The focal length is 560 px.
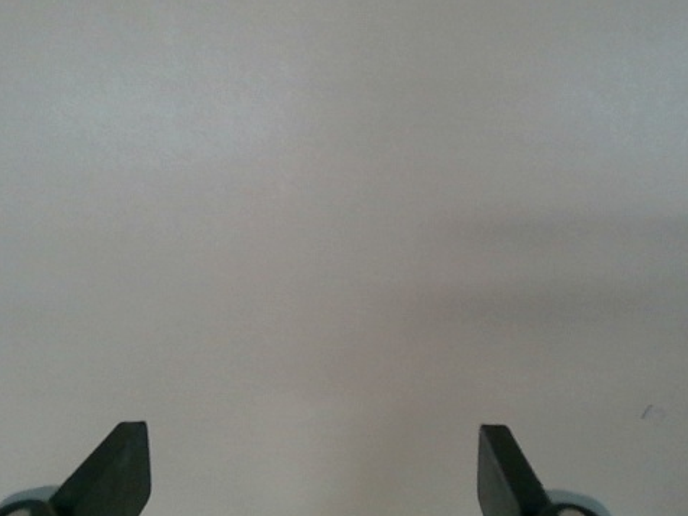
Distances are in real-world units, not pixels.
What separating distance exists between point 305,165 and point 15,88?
0.325 meters

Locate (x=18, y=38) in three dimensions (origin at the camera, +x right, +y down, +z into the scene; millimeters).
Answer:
(-348, -235, 591)

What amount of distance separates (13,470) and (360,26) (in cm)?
65.6

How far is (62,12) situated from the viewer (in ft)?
1.920

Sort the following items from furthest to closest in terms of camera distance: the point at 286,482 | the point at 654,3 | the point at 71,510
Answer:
the point at 286,482
the point at 654,3
the point at 71,510

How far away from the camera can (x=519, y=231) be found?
616 millimetres

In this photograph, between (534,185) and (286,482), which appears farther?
(286,482)

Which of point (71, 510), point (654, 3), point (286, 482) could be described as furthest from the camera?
point (286, 482)

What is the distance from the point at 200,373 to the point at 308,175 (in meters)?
0.261

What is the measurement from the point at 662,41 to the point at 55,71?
647mm

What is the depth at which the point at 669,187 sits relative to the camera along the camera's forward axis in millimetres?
604

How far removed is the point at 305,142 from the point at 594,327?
0.385m

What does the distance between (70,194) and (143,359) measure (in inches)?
8.00

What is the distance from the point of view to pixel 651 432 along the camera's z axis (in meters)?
0.653

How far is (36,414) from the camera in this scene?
2.180 ft

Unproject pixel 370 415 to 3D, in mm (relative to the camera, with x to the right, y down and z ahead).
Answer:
(31, 183, 656)

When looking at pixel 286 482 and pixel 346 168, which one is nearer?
pixel 346 168

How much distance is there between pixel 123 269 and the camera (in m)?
0.632

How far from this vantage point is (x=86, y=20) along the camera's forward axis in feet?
1.923

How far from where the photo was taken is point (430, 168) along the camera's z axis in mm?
606

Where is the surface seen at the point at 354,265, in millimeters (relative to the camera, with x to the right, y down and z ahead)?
(12, 8, 626)

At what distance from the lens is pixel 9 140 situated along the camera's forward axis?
610mm

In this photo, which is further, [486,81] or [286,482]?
[286,482]
